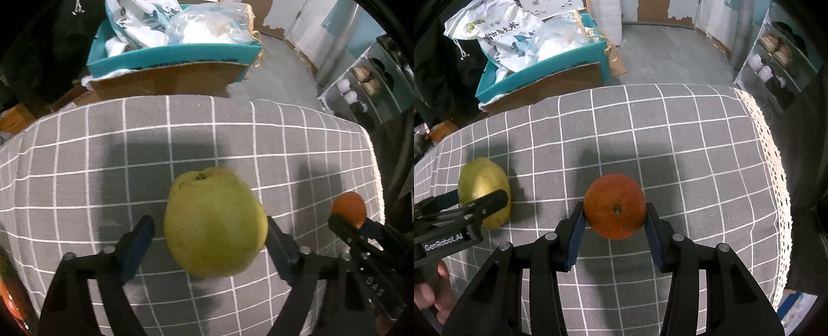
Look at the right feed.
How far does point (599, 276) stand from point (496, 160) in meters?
0.195

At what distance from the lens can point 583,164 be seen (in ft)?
0.559

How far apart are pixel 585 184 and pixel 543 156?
6.1 centimetres

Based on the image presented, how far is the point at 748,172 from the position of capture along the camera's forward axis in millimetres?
139

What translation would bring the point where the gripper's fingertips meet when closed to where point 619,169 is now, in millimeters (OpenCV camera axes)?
(4, -34, 38)

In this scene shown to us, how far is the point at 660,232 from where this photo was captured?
8.2 centimetres

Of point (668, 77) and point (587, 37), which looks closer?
point (587, 37)

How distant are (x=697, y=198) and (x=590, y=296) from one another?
0.508ft

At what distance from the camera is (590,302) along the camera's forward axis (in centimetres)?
12.3

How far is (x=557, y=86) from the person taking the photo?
1.120ft

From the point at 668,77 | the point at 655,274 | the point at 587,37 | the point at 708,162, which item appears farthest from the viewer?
the point at 668,77

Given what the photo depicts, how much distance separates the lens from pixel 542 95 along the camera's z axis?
34.9 cm

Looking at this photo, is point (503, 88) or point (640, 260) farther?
point (503, 88)

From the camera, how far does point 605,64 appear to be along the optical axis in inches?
12.92

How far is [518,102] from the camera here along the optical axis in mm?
336

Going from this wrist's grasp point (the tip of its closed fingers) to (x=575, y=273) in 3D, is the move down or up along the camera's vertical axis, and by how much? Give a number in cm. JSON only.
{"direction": "down", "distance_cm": 7.5}

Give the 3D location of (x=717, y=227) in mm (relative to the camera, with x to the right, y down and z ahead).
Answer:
(109, 63, 134)

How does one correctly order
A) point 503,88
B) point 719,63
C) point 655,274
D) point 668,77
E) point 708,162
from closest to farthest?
point 655,274 → point 708,162 → point 503,88 → point 668,77 → point 719,63

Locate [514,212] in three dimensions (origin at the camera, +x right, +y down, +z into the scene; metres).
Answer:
(-0.122, 0.055, 0.161)

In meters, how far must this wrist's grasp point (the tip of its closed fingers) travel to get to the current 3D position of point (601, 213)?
0.037

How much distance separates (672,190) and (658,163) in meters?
0.032

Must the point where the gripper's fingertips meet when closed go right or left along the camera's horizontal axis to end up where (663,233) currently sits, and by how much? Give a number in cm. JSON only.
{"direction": "right", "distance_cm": 2.6}

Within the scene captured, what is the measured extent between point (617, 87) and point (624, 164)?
9.4 centimetres

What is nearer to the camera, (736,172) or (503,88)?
(736,172)

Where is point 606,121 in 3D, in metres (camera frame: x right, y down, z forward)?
(-0.008, -0.052, 0.172)

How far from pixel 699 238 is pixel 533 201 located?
0.186 meters

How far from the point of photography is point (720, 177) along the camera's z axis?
0.488 feet
